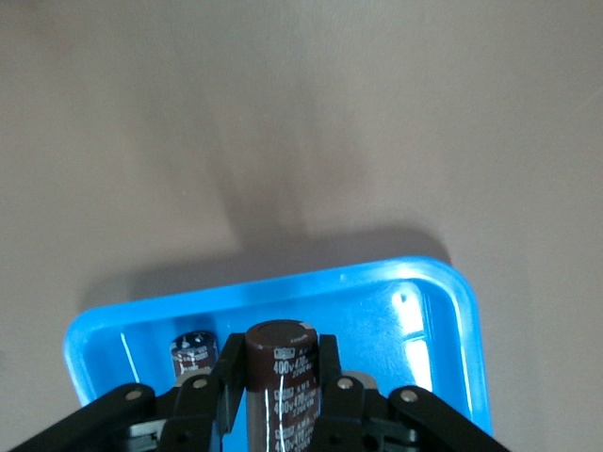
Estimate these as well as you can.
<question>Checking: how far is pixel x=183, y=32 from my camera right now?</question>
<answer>~8.5 inches</answer>
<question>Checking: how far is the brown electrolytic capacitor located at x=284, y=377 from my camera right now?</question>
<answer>~5.3 inches</answer>
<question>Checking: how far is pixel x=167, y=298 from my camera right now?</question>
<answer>~8.6 inches</answer>
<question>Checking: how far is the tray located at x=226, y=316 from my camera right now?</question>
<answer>~10.0 inches</answer>
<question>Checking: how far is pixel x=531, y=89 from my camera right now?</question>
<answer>~8.1 inches</answer>
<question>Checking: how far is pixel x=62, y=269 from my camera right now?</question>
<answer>~10.3 inches</answer>
